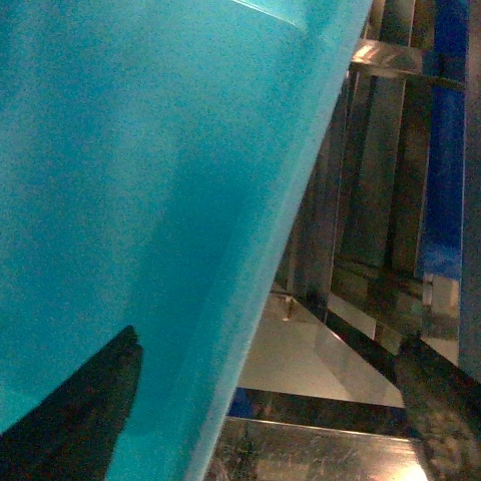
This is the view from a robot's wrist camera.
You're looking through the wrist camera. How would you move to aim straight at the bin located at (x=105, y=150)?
Left by 65 mm; up by 20 mm

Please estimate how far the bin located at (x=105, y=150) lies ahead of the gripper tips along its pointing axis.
94 mm

